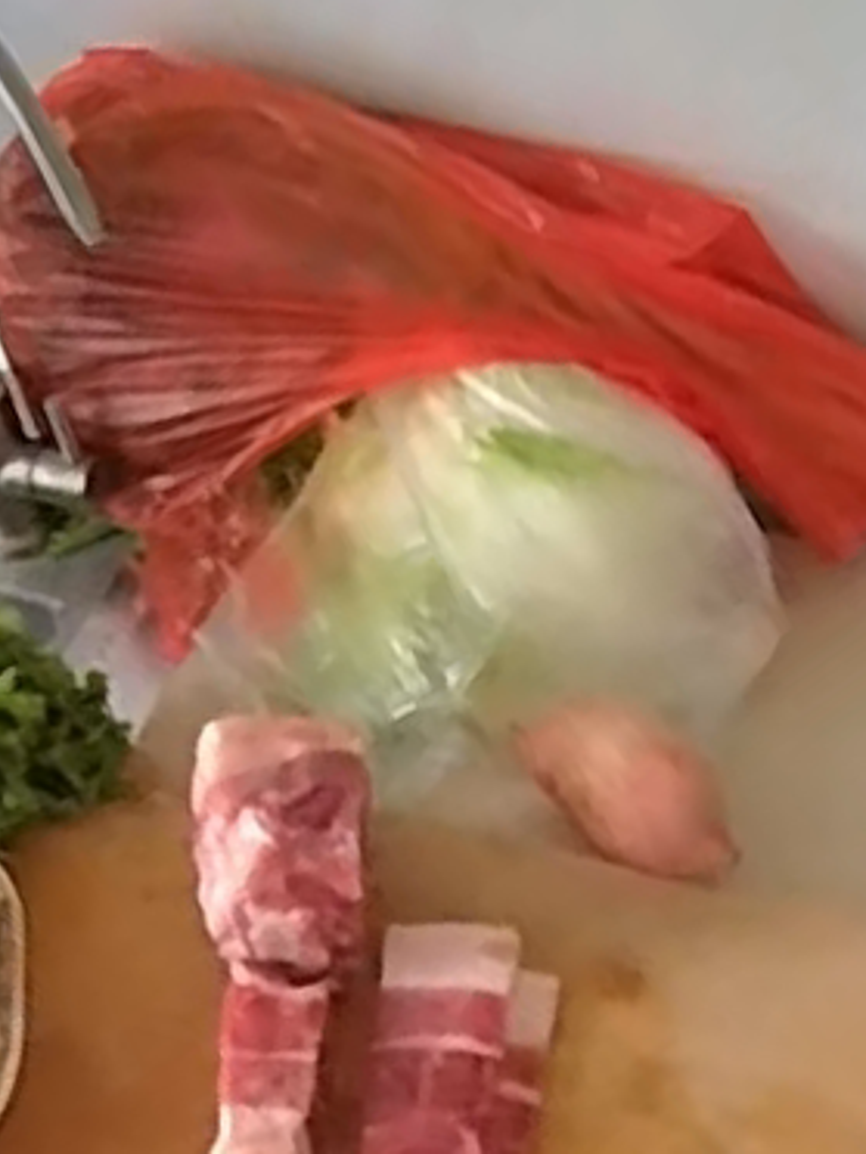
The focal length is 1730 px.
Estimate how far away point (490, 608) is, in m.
0.62
